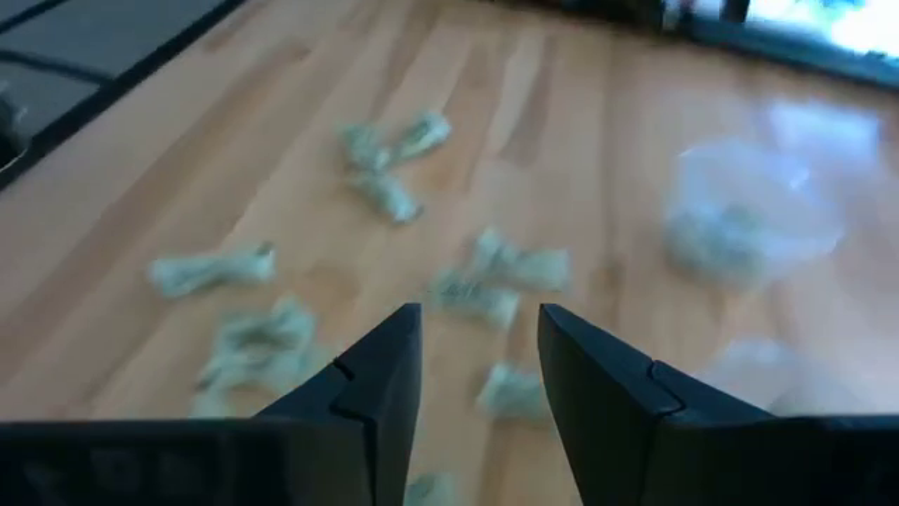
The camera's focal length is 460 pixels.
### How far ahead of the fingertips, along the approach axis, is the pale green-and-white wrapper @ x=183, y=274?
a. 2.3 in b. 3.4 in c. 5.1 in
c

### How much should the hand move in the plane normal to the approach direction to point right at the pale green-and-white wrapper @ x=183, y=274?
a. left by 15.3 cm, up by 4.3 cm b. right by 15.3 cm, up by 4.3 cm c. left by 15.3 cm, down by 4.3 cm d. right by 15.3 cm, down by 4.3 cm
c

